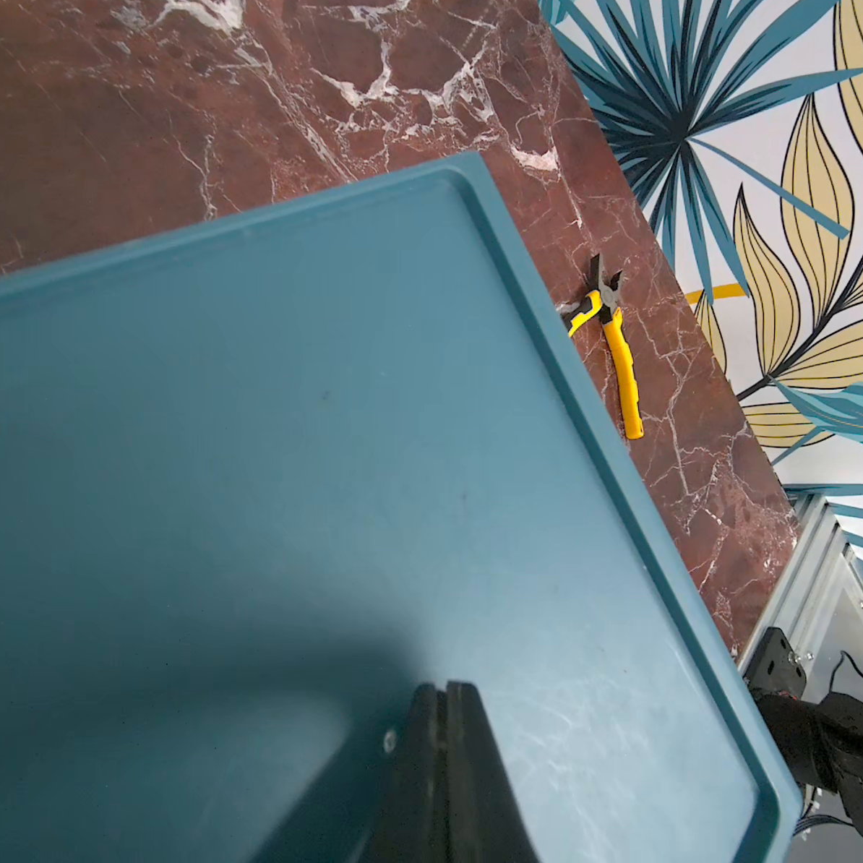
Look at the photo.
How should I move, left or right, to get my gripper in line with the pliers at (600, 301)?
Right
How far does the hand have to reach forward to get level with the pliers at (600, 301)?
Around 16.4 inches
